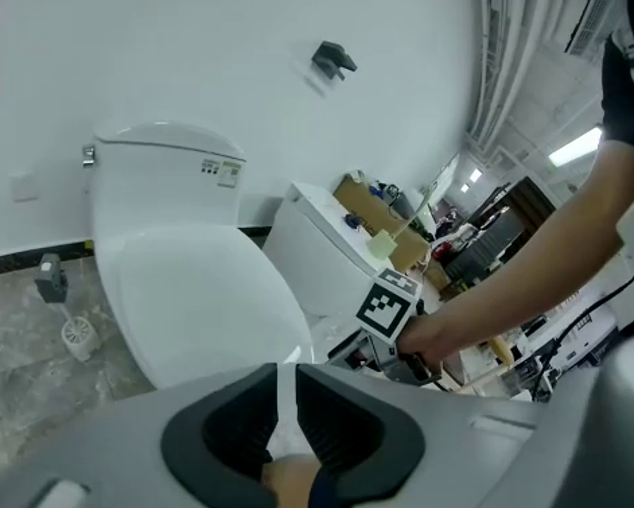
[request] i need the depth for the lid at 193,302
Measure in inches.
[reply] approx. 12.7 inches
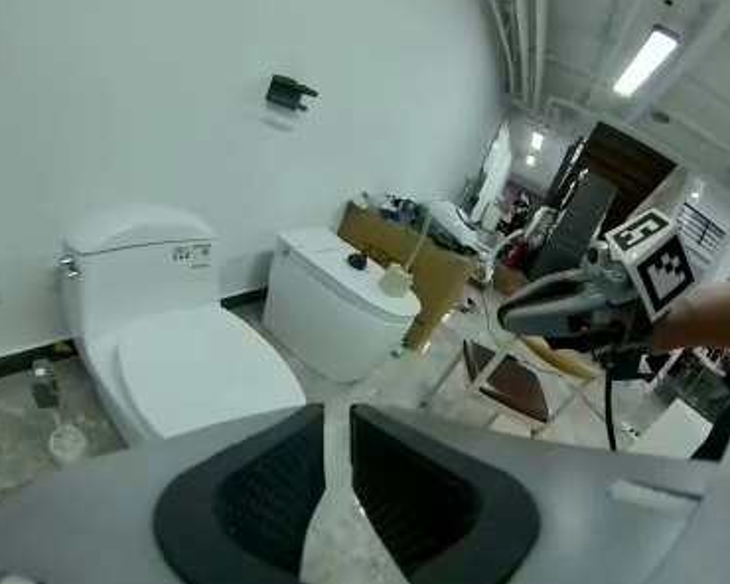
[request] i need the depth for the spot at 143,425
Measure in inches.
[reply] approx. 18.0 inches
